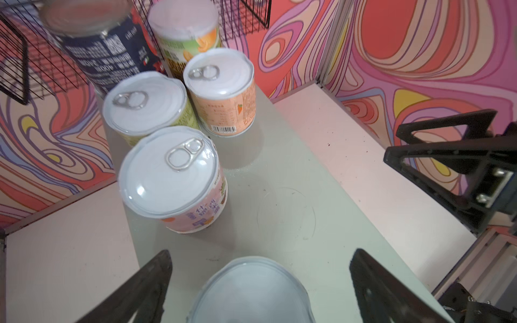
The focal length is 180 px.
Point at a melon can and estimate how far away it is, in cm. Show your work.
Pixel: (184, 34)
Endpoints: (158, 44), (218, 18)
Span in pixels = √((218 - 158)² + (44 - 18)²) = 65 px
Physical span ≈ 7.2 cm
Distance = focal length · physical span / span in pixels = 180 · 7.2 / 65 = 19.9 cm
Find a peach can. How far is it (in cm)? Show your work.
Pixel: (223, 92)
Endpoints: (193, 105), (254, 79)
Span in pixels = √((254 - 193)² + (105 - 79)²) = 66 px
Physical span ≈ 7.0 cm
Distance = focal length · physical span / span in pixels = 180 · 7.0 / 66 = 19.1 cm
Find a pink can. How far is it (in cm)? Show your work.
Pixel: (173, 173)
Endpoints: (157, 219), (198, 130)
Span in pixels = √((198 - 157)² + (219 - 130)²) = 98 px
Physical span ≈ 7.4 cm
Distance = focal length · physical span / span in pixels = 180 · 7.4 / 98 = 13.6 cm
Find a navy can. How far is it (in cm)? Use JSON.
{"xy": [106, 47], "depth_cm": 16.1}
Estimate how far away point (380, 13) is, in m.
0.54
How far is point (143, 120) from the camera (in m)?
0.17
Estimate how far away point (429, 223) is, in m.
0.53
